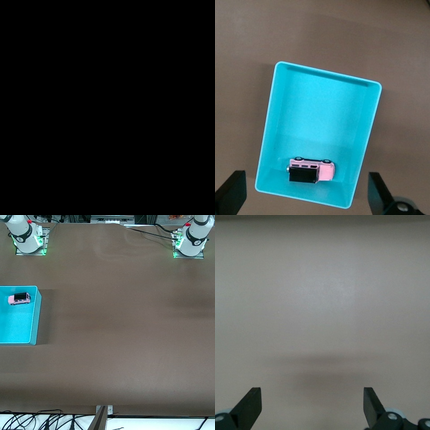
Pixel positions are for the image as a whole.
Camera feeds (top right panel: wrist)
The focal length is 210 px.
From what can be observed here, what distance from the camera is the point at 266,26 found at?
0.536 metres

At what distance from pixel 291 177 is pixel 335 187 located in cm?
12.7

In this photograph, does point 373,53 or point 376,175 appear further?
point 373,53

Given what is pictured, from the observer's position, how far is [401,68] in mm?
551

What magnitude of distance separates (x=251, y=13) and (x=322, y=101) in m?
0.294

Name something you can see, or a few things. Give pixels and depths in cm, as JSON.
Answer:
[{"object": "bin", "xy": [270, 132], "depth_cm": 53.2}, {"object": "jeep", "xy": [311, 170], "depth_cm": 55.7}]

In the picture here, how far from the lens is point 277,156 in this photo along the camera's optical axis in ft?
1.971

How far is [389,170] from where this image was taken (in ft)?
1.984

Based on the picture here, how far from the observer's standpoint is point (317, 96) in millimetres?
566

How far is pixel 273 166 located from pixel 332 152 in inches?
6.95

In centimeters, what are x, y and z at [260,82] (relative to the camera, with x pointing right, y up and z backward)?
(-16.8, 6.9, -56.3)

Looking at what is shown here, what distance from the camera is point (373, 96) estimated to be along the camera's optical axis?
49.2 centimetres

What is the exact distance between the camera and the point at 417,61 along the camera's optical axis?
0.548 metres

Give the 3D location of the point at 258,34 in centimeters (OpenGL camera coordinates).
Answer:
(-16.8, 19.3, -53.9)

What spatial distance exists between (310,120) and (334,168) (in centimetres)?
15.0

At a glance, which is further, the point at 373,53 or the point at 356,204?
the point at 356,204

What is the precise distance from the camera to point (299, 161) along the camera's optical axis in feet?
1.895

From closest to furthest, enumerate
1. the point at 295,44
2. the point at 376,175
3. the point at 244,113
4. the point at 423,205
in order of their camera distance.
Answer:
1. the point at 376,175
2. the point at 295,44
3. the point at 244,113
4. the point at 423,205
